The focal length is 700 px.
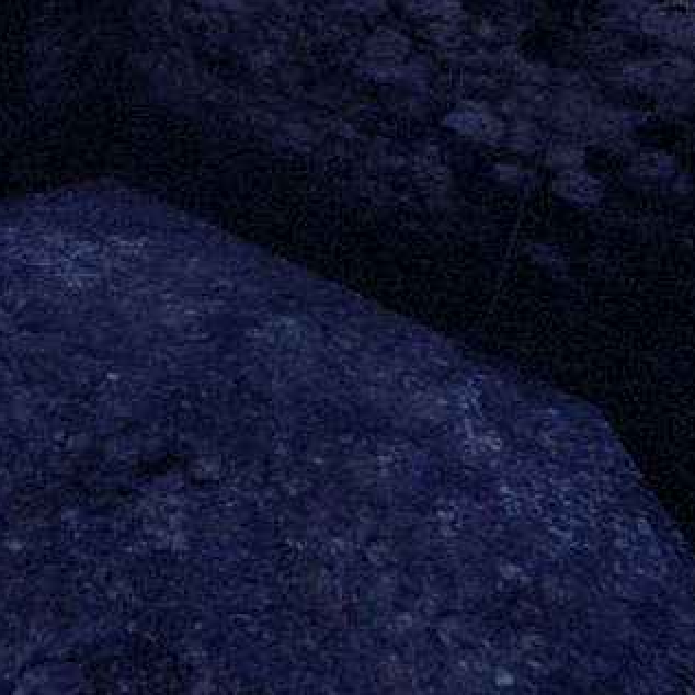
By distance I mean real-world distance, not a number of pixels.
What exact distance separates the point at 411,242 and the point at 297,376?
1.18 meters

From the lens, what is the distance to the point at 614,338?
396cm

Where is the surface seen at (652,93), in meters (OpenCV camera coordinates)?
(1.42, -1.22, 3.40)

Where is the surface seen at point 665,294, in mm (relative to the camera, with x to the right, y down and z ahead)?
(1485, -296, 3655)

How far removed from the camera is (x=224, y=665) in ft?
7.55

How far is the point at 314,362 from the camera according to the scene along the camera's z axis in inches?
149

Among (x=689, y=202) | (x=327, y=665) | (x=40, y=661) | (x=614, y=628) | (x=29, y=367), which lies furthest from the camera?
(x=689, y=202)

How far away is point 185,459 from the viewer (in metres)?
2.95

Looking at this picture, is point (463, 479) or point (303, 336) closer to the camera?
point (463, 479)

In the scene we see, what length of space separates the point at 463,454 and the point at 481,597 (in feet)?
2.53

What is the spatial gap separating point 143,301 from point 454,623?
7.27 feet

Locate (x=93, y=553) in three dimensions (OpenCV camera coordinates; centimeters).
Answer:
(-88, 68, 246)

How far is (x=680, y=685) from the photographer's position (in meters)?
2.77

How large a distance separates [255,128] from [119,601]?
3096 millimetres

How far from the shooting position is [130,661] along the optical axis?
7.27 ft

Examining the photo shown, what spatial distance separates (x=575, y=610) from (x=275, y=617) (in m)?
1.11

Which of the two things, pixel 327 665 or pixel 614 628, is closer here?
pixel 327 665

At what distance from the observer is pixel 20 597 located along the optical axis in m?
2.26

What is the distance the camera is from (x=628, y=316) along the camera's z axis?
388cm

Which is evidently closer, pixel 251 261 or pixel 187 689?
pixel 187 689

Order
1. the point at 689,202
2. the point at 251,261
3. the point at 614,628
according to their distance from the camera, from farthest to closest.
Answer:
1. the point at 251,261
2. the point at 689,202
3. the point at 614,628

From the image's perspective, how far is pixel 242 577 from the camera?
2574 millimetres

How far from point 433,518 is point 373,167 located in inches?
81.7
